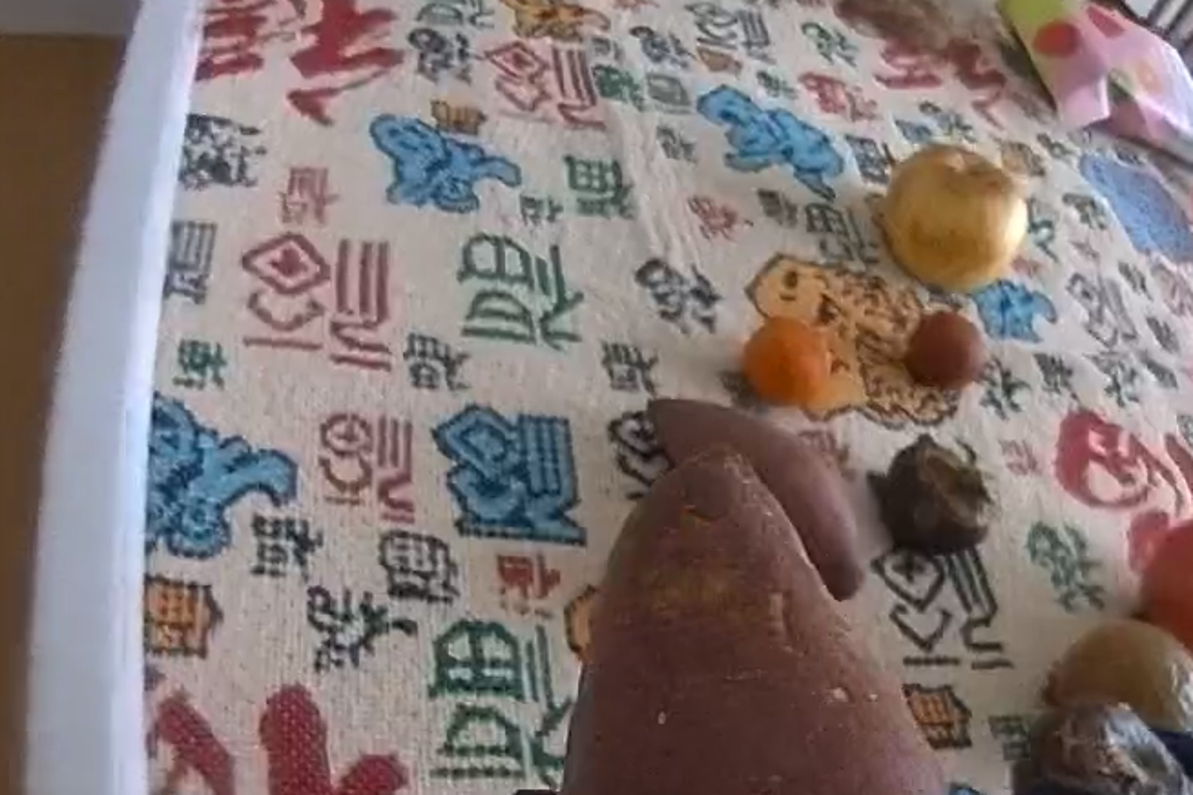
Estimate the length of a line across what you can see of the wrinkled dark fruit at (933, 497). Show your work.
Real size ≈ 4.0 cm
Endpoints: (912, 444), (955, 552)
Apparent size = √((955 − 912)² + (552 − 444)²) = 116 px
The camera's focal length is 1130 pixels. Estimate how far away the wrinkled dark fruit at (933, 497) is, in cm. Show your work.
Distance from the camera = focal length × real size / apparent size = 1130 × 4.0 / 116 = 39.0 cm
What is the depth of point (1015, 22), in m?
0.678
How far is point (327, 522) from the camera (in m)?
0.304
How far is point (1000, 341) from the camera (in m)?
0.488
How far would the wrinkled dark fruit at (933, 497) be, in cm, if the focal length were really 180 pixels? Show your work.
Distance from the camera = focal length × real size / apparent size = 180 × 4.0 / 116 = 6.2 cm
